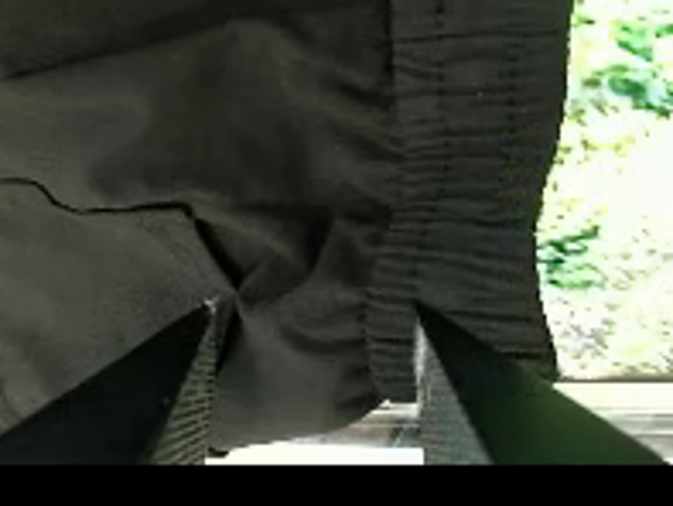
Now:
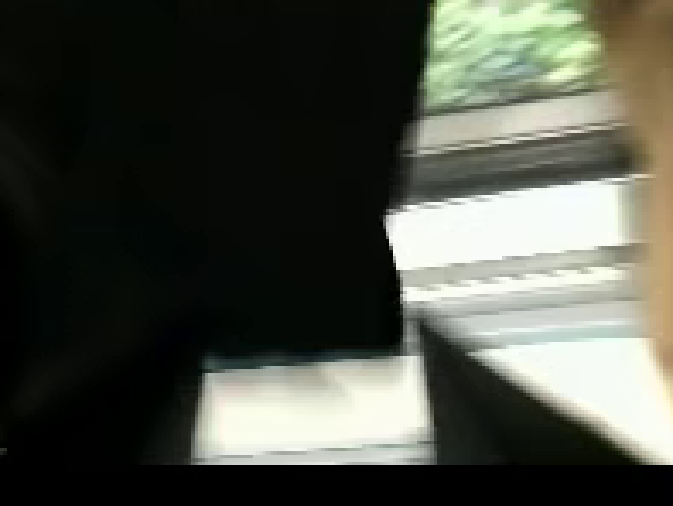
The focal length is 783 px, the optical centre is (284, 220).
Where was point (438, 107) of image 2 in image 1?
[653, 378]
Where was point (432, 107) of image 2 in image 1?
[646, 377]
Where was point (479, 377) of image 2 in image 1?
on the gripper
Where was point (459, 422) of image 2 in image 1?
on the gripper
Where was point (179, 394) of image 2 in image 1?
on the gripper
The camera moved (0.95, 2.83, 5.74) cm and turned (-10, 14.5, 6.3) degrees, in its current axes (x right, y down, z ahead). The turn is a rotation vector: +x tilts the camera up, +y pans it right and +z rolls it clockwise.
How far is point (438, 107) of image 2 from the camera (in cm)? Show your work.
Same point in image 1: (653, 378)
Lens distortion: small
Corrected for the turn = (653, 378) rotated by (10, -14.5, -6.3) degrees = (435, 205)
Parallax in y = 205 - 107 = 98 px
Pixels from centre = 205 - 220 = -15 px
Depth = (focal length * move down - pixels from centre * move ahead) / parallax = (783 * 2.83 - (-15) * 5.74) / 98 = (2215.89 - (-86.1)) / 98 = 2301.99 / 98 = 23.5 cm
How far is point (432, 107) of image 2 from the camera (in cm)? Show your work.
Same point in image 1: (646, 377)
Lens distortion: small
Corrected for the turn = (646, 377) rotated by (10, -14.5, -6.3) degrees = (429, 205)
Parallax in y = 205 - 107 = 98 px
Pixels from centre = 205 - 220 = -15 px
Depth = (focal length * move down - pixels from centre * move ahead) / parallax = (783 * 2.83 - (-15) * 5.74) / 98 = (2215.89 - (-86.1)) / 98 = 2301.99 / 98 = 23.5 cm
